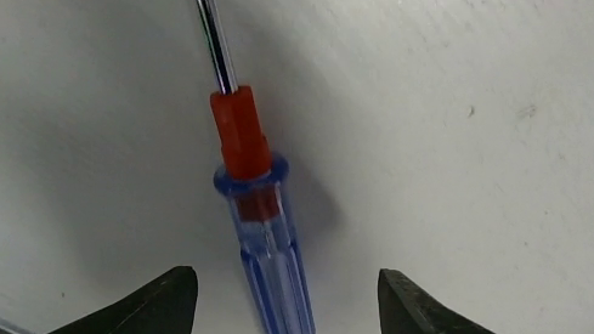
The Euclidean distance from the gripper fingertips to the blue-handled screwdriver @ column 250, row 179 is 3.4 cm.
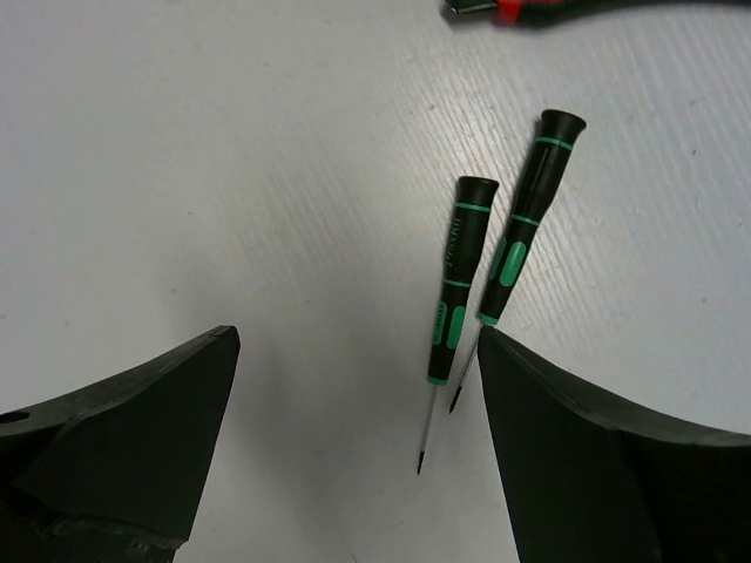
The Euclidean distance from the gripper fingertips to the black-and-green screwdriver @ column 559, row 128 is 12.9 cm.
